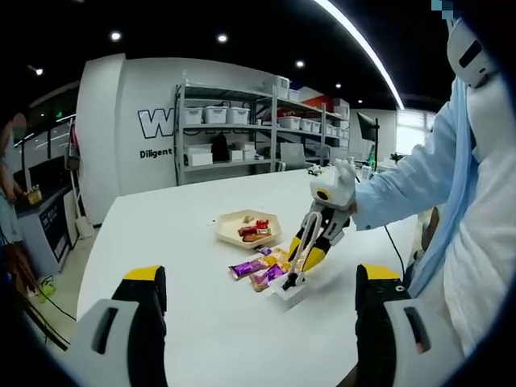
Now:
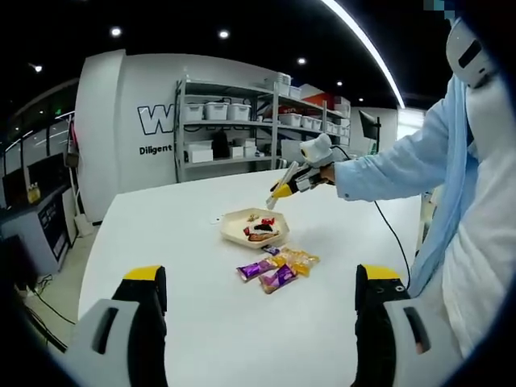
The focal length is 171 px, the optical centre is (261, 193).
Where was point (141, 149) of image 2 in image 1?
[141, 153]
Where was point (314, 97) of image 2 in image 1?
[313, 100]
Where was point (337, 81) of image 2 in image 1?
[336, 83]
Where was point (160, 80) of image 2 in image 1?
[160, 84]
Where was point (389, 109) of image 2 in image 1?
[388, 110]
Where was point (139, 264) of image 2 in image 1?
[139, 265]
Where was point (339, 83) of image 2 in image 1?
[338, 85]
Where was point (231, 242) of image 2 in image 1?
[226, 242]
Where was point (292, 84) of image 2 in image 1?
[290, 87]
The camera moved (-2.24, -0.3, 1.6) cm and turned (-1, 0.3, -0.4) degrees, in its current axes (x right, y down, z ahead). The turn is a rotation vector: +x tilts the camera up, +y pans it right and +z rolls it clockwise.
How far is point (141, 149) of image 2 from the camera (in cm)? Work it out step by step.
In image 1: (141, 153)
Lens distortion: too large to triangulate
Estimated depth ≈ 202.5 cm
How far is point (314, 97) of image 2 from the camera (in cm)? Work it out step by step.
In image 1: (313, 100)
Lens distortion: too large to triangulate
Estimated depth ≈ 412.2 cm
